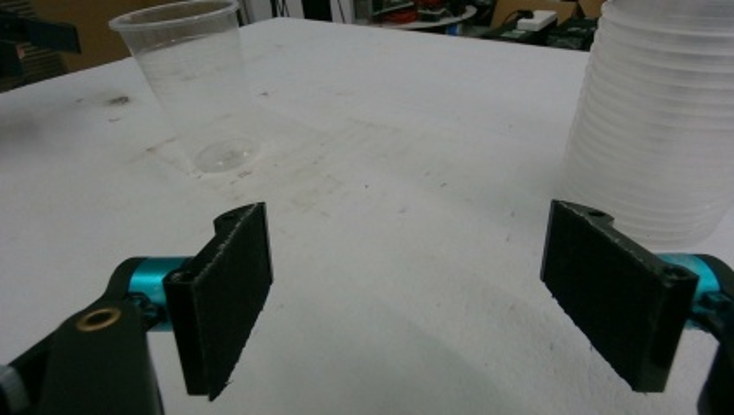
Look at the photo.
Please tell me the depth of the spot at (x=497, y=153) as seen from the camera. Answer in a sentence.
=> Measured from the camera, the spot at (x=497, y=153) is 238 millimetres away.
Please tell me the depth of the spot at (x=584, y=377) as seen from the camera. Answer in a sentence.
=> The spot at (x=584, y=377) lies at roughly 124 millimetres from the camera.
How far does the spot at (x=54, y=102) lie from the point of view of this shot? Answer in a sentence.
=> The camera is separated from the spot at (x=54, y=102) by 392 millimetres.
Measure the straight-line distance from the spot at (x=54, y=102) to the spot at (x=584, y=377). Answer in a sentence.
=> distance from the spot at (x=54, y=102) to the spot at (x=584, y=377) is roughly 510 millimetres
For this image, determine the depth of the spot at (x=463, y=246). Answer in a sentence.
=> The spot at (x=463, y=246) lies at roughly 177 millimetres from the camera.
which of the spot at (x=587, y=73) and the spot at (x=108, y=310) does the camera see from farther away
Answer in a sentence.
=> Seen from the camera, of the spot at (x=587, y=73) and the spot at (x=108, y=310) the further one is the spot at (x=587, y=73).
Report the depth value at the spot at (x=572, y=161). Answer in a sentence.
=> The estimated depth of the spot at (x=572, y=161) from the camera is 176 millimetres.
